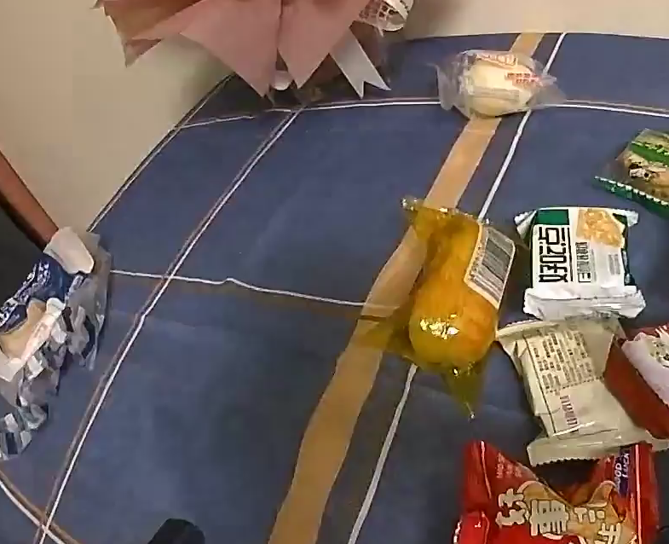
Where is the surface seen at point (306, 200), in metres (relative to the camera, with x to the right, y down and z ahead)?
(-0.023, -0.056, 0.406)

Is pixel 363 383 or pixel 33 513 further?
pixel 33 513

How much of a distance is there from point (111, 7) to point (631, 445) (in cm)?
47.1

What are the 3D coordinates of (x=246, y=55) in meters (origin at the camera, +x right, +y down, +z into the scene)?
(-0.074, -0.174, 0.391)

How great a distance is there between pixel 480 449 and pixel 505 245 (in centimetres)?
11.4

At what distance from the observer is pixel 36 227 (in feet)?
4.356

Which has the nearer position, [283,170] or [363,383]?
[363,383]

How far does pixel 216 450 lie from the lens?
282 mm

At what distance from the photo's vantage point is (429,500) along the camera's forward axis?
21.5cm

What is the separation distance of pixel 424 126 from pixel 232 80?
0.366 meters

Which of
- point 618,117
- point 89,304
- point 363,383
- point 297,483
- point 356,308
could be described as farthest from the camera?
point 89,304

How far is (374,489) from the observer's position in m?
0.229

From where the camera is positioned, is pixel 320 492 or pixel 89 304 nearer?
pixel 320 492

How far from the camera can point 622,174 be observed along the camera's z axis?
0.287 m

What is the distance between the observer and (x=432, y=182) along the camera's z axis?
362mm

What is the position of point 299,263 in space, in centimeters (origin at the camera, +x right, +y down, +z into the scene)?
(-2.4, -0.6, 35.8)

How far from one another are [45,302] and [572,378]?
42.1 cm

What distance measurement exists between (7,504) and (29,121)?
1.033 m

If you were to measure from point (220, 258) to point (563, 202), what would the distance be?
251 mm

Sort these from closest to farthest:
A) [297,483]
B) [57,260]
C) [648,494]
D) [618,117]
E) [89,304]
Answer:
1. [648,494]
2. [297,483]
3. [618,117]
4. [89,304]
5. [57,260]

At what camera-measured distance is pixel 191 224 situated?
0.456m

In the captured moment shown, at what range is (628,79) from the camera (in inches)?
14.66

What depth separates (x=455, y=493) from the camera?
8.35 inches
